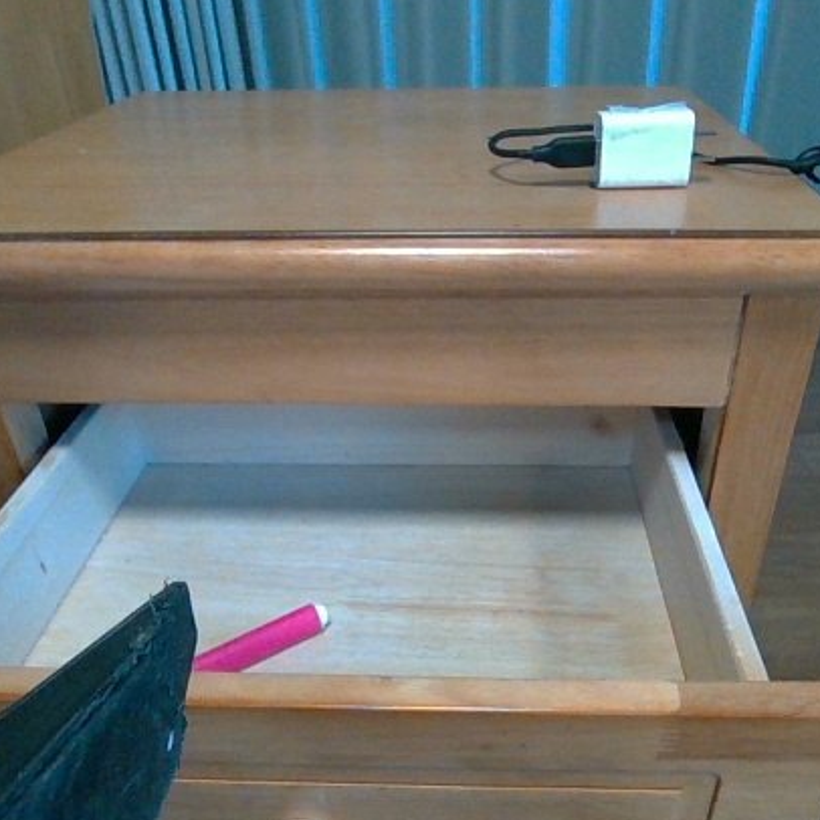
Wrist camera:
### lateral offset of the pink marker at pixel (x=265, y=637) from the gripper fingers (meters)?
For the pink marker at pixel (x=265, y=637): 0.100 meters to the left.

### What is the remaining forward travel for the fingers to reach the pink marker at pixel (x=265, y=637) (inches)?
About 8.7 inches, forward only.

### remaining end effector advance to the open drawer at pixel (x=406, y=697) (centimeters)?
About 10.2 centimeters along the axis.

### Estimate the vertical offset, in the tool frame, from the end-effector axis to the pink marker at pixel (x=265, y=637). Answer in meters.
The gripper's vertical error to the pink marker at pixel (x=265, y=637), expressed in its own frame, is 0.227 meters down.

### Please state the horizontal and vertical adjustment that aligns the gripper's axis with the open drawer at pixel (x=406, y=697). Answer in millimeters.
The in-plane displacement from the gripper axis to the open drawer at pixel (x=406, y=697) amounts to 21 millimeters to the left and 134 millimeters down.

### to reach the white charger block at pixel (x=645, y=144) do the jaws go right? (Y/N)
Y.

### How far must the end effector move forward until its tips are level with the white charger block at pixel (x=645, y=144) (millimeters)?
Close to 347 millimeters.

